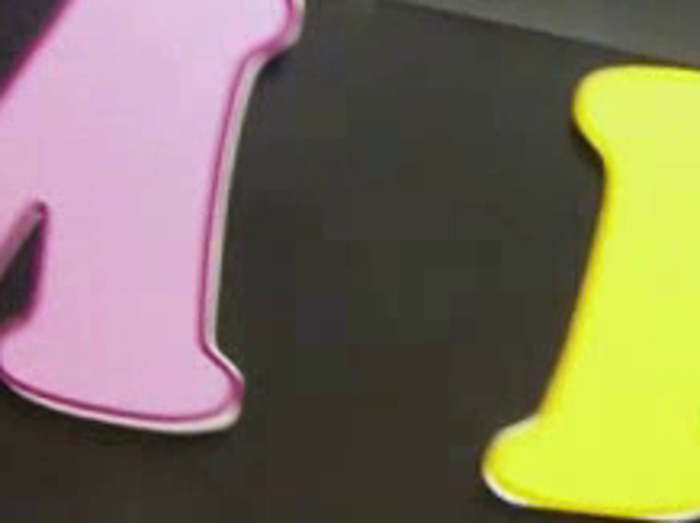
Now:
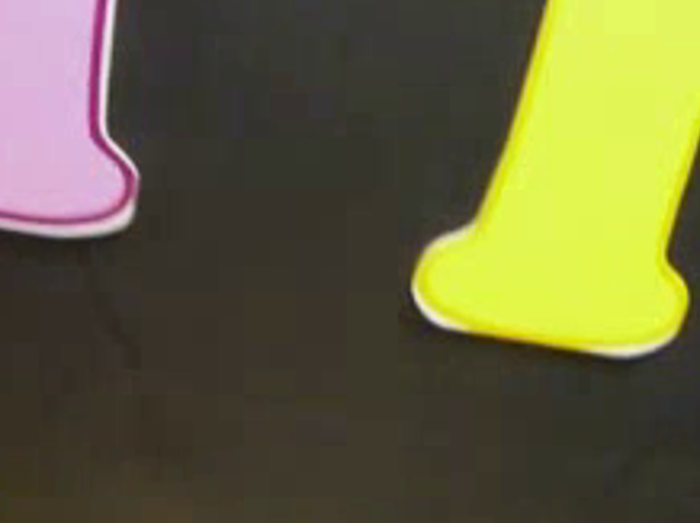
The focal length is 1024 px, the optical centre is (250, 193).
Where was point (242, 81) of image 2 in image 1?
[335, 294]
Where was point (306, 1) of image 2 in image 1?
[391, 222]
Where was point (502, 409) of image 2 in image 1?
out of view
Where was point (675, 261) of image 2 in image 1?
out of view
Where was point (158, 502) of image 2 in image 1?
out of view
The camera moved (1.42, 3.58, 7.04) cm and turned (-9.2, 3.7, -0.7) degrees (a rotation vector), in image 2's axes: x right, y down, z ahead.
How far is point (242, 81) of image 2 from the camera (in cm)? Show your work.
In image 1: (335, 294)
Lens distortion: too large to triangulate
Depth ≈ 51.4 cm
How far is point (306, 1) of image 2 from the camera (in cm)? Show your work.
In image 1: (391, 222)
Lens distortion: too large to triangulate
Depth ≈ 50.2 cm
